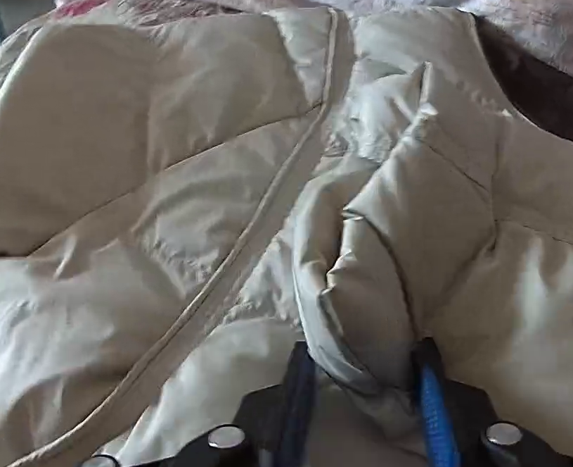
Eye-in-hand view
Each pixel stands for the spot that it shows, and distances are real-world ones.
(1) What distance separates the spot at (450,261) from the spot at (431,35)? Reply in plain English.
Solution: approx 181mm
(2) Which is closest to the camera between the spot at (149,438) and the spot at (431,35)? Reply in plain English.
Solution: Pretty sure it's the spot at (149,438).
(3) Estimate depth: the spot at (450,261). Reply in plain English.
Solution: Close to 110mm.
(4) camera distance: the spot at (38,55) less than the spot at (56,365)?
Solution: No.
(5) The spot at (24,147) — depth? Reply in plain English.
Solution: Its depth is about 173mm.
